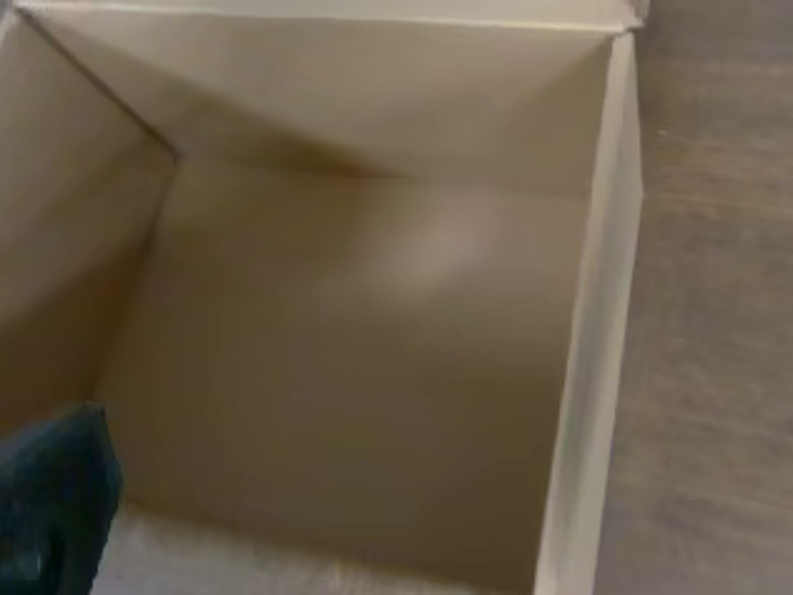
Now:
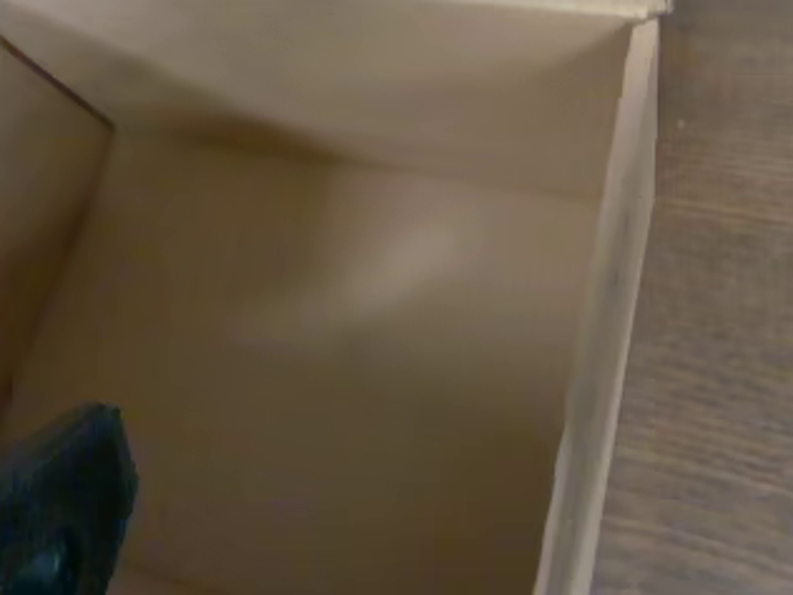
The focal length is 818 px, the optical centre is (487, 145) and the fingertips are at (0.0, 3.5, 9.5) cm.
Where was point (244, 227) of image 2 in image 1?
[291, 233]
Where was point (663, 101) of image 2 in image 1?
[645, 111]
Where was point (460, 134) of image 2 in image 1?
[475, 143]
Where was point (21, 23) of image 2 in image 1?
[113, 63]
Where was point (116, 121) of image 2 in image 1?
[182, 149]
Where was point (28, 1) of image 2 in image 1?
[120, 43]
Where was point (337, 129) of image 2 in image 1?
[370, 145]
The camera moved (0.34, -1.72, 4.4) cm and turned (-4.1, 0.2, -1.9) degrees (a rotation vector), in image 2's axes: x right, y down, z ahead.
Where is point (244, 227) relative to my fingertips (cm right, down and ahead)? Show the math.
Same point in image 1: (291, 233)
Lens distortion: small
Corrected for the turn = (291, 233) rotated by (4.1, -0.2, 1.9) degrees = (287, 168)
Parallax in y = 168 - 227 = -59 px
Pixels from centre = 168 - 145 = 23 px
Depth = (focal length × move down - pixels from centre × move ahead) / parallax = (818 × (-1.72) - 23 × 4.4) / (-59) = (-1406.96 - 101.2) / (-59) = -1508.16 / (-59) = 25.6 cm
Right of the camera = (x - centre x) × depth / focal length = (244 - 487) × 25.6 / 818 = -7.6 cm
Down from the camera = (y - centre y) × depth / focal length = (227 - 145) × 25.6 / 818 = 2.6 cm
Offset = (right, down, depth) - fingertips = (-7.6, 2.6, 25.6) - (0.0, 3.5, 9.5) = (-7.6, -0.9, 16.1) cm
If I closed now, would that point be between the fingertips? no
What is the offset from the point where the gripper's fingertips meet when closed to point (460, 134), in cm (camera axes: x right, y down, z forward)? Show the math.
Same point in image 1: (475, 143)
Lens distortion: small
Corrected for the turn = (475, 143) rotated by (4.1, -0.2, 1.9) degrees = (473, 84)
Parallax in y = 84 - 134 = -50 px
Pixels from centre = 84 - 145 = -61 px
Depth = (focal length × move down - pixels from centre × move ahead) / parallax = (818 × (-1.72) - (-61) × 4.4) / (-50) = (-1406.96 - (-268.4)) / (-50) = -1138.56 / (-50) = 22.8 cm
Right of the camera = (x - centre x) × depth / focal length = (460 - 487) × 22.8 / 818 = -0.8 cm
Down from the camera = (y - centre y) × depth / focal length = (134 - 145) × 22.8 / 818 = -0.3 cm
Offset = (right, down, depth) - fingertips = (-0.8, -0.3, 22.8) - (0.0, 3.5, 9.5) = (-0.8, -3.8, 13.3) cm
If I closed now, would that point be between the fingertips? no
